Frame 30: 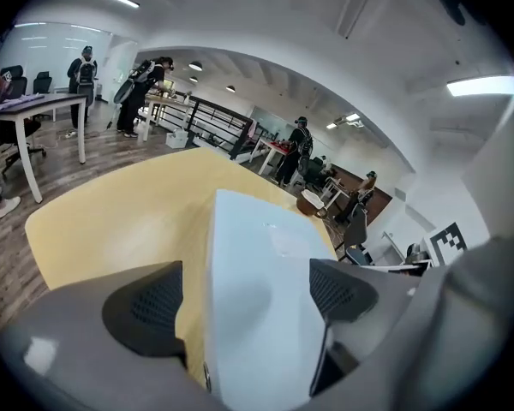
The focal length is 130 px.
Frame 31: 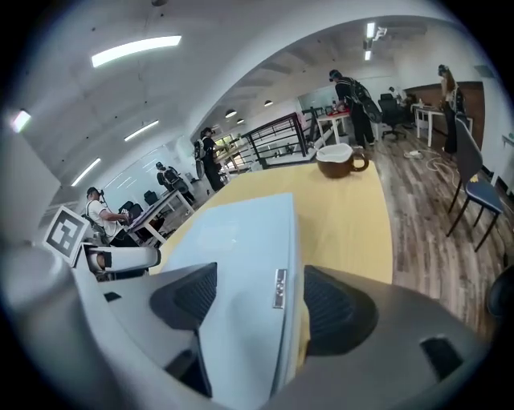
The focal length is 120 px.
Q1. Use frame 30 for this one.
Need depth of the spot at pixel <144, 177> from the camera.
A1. 0.7 feet from the camera.

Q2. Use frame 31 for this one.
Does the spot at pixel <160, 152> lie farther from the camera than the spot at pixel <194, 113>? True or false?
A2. true

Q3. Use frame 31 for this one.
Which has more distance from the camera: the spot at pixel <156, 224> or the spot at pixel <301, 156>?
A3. The spot at pixel <301, 156> is further away.

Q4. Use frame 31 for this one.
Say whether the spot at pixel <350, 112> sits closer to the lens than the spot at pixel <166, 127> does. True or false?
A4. true

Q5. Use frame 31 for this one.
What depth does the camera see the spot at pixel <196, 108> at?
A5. The camera is 10.3 feet from the spot at pixel <196, 108>.

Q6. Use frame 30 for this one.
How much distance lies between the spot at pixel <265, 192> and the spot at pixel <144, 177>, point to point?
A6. 1.2 feet or so.

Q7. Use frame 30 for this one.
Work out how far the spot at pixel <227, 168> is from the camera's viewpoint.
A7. 1.6 feet, roughly.

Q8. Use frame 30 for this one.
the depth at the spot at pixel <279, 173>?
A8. Somewhere near 10.2 feet.

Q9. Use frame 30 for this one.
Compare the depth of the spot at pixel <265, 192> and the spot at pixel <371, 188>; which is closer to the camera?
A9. The spot at pixel <265, 192> sits closer.

